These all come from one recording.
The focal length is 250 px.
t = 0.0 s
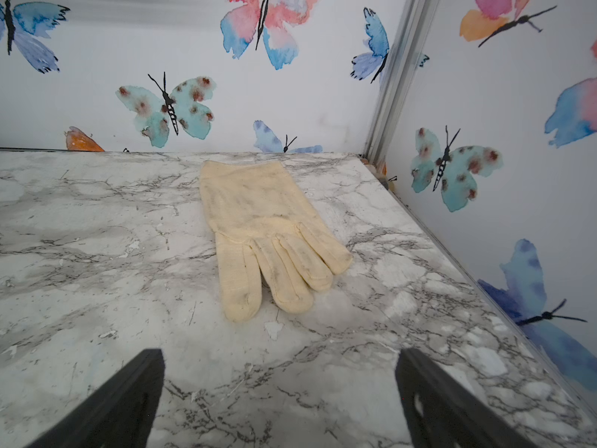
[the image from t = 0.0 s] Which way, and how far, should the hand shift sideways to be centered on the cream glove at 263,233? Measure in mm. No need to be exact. left: 13
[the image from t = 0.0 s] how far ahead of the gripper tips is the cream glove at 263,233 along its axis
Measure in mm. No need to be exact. 172
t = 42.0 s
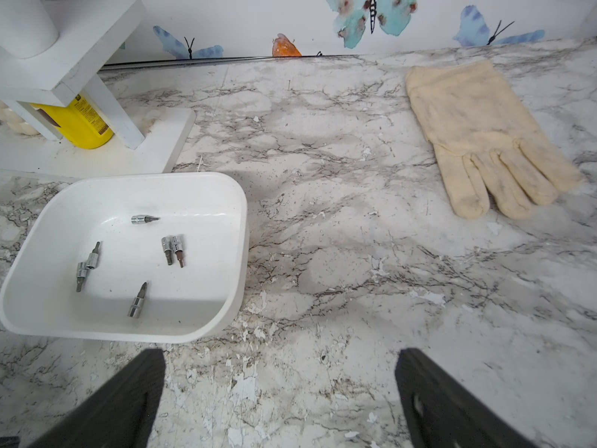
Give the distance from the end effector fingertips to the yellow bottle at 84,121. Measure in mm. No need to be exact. 411
